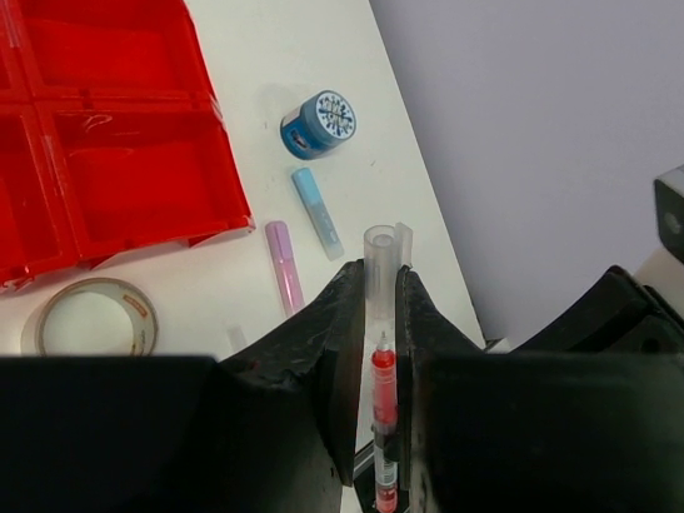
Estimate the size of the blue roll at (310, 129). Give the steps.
Actual size ≈ 9.5 cm
Edges: (285, 146), (350, 105)
Size in pixels = √((350 − 285)² + (146 − 105)²) = 77 px
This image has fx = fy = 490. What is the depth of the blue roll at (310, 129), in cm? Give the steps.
Depth = focal length × actual size / size in pixels = 490 × 9.5 / 77 = 60.5 cm
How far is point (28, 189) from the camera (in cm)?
35.9
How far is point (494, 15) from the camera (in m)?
0.74
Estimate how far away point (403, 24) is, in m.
0.83
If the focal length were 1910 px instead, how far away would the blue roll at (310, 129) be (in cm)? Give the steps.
Depth = focal length × actual size / size in pixels = 1910 × 9.5 / 77 = 235.6 cm
